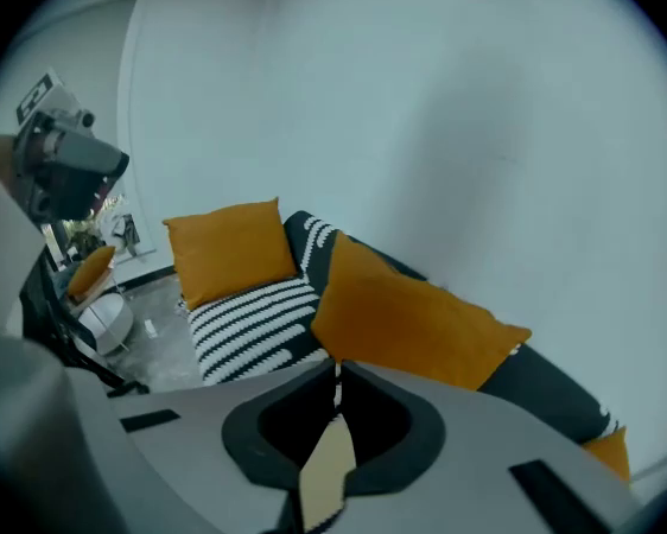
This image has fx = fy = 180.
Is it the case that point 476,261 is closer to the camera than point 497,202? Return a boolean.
false
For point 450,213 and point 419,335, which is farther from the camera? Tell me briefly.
Point 450,213, I'd say.
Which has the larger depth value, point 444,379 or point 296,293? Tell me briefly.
Point 296,293 is further away.
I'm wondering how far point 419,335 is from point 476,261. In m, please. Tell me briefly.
Just about 0.246 metres.
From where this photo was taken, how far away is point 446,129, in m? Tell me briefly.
Approximately 0.341 metres.
